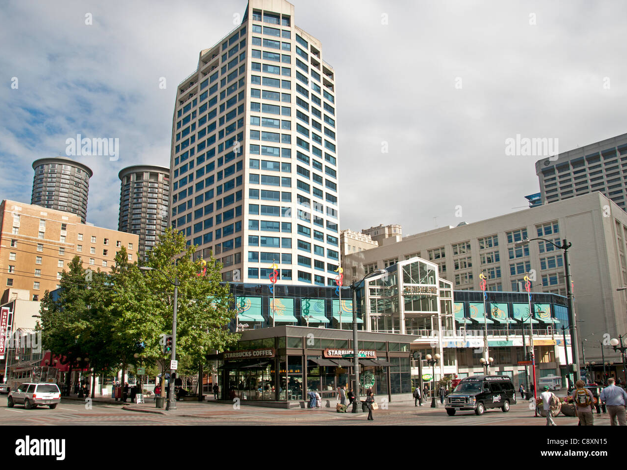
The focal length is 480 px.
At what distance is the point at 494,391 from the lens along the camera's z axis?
29032 mm

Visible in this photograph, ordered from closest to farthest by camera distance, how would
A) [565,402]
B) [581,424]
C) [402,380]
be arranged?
[581,424] → [565,402] → [402,380]

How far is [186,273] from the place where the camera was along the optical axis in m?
39.3

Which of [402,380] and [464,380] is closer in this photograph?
[464,380]

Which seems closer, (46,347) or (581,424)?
(581,424)

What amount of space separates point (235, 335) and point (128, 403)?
10728 mm

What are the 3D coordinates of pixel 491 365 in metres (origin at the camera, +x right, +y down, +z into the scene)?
(27.31, 20.05, 74.50)

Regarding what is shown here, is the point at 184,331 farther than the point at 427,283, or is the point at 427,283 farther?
the point at 427,283

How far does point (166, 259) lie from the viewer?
40319 millimetres

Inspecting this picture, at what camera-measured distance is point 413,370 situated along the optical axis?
63744 millimetres

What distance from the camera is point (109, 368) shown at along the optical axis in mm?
45409

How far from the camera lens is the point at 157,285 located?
38.5 meters

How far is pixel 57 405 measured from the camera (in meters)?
38.0

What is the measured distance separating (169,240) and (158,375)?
14597 millimetres

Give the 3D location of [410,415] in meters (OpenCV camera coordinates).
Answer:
(6.19, 11.49, 30.85)

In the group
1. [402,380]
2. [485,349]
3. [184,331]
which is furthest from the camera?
[485,349]

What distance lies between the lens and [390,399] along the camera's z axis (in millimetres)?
45593

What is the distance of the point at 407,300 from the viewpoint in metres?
65.9

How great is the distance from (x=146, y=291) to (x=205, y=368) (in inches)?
586

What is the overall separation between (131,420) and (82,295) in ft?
97.3

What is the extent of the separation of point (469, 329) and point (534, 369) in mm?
45822

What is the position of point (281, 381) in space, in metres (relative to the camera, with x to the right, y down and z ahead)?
(-2.53, 11.76, 38.77)

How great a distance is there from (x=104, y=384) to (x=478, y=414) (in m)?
50.1
